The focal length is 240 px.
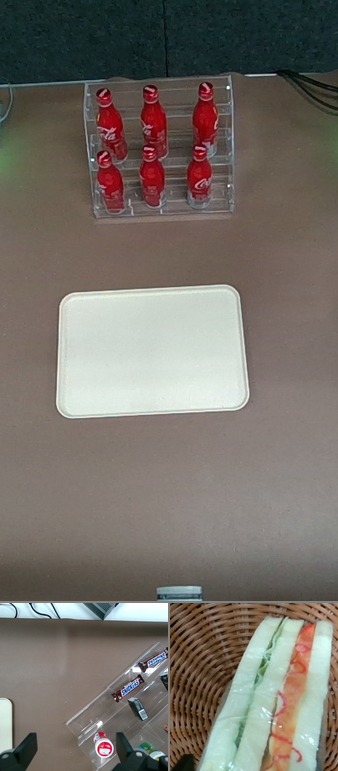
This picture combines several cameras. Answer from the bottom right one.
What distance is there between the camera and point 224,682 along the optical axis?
193 millimetres

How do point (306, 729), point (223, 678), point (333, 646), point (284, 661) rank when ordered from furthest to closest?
point (223, 678) > point (333, 646) > point (284, 661) > point (306, 729)

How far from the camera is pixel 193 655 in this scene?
0.189 meters

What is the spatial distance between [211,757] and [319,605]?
0.121m

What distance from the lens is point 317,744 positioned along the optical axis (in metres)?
0.108

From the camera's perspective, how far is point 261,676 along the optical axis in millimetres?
130

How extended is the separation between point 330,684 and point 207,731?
0.346 feet

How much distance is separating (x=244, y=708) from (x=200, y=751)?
108 mm

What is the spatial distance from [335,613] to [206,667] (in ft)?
0.337

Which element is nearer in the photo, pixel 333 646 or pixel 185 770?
pixel 185 770

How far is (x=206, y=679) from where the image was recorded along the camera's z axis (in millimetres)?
192

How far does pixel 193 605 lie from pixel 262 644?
69 millimetres

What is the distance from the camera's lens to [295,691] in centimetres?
12.1

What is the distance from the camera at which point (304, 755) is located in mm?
106

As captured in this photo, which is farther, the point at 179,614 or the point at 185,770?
the point at 179,614

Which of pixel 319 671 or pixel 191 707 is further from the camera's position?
pixel 191 707

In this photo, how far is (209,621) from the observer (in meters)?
0.181

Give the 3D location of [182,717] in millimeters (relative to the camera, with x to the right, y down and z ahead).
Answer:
(-57, 24, 201)

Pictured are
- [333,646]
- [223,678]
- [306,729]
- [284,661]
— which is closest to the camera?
[306,729]

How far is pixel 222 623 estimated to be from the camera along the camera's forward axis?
7.11 inches

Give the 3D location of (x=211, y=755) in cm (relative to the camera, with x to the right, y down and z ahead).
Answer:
(-1.9, 3.1, 11.3)

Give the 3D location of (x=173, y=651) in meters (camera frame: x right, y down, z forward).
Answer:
(-0.061, -0.027, 0.190)

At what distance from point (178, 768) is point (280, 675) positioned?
75mm
